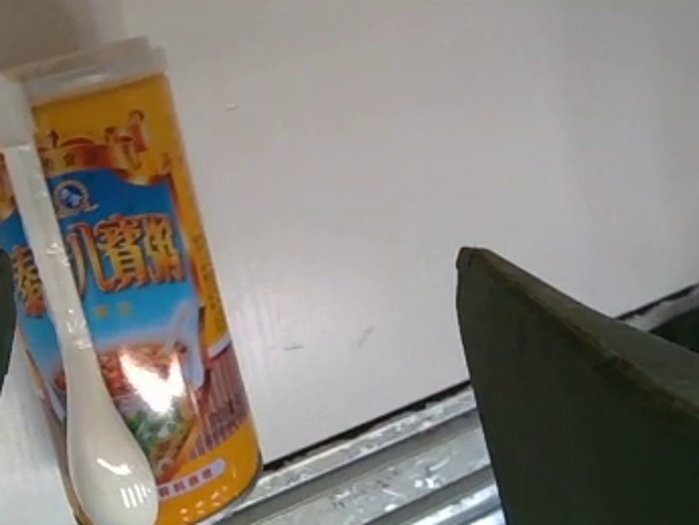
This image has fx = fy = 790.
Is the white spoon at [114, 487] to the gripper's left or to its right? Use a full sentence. To bring the tool in line with the white spoon at [114, 487], nudge it left.
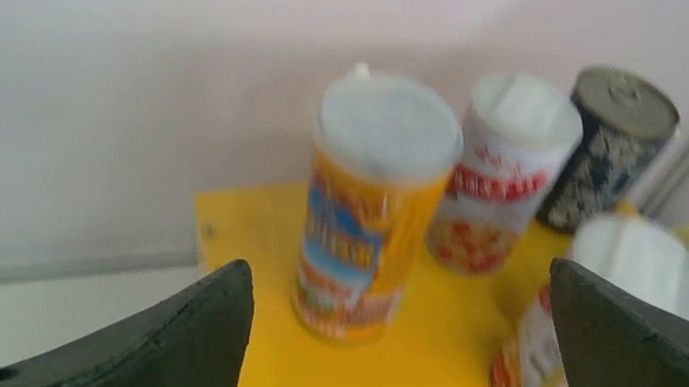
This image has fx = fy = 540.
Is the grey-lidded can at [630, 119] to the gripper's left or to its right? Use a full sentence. To bring the tool in line with the grey-lidded can at [630, 119], nudge it right.
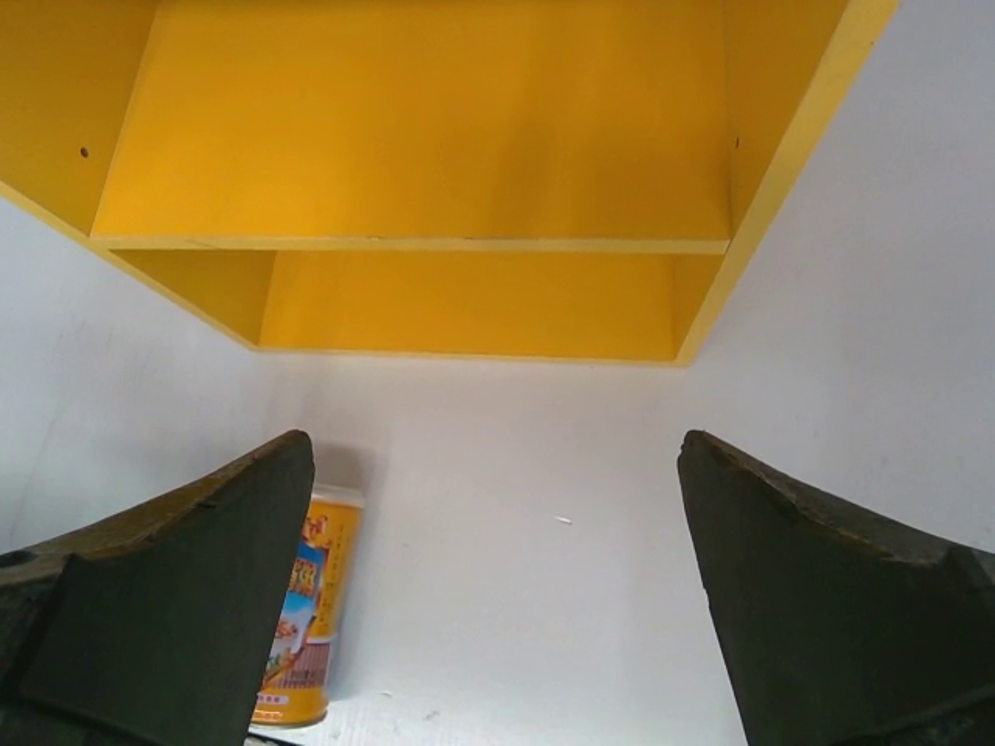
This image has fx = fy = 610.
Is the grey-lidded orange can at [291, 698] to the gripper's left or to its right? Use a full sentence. To bring the tool in line with the grey-lidded orange can at [291, 698], nudge it left.
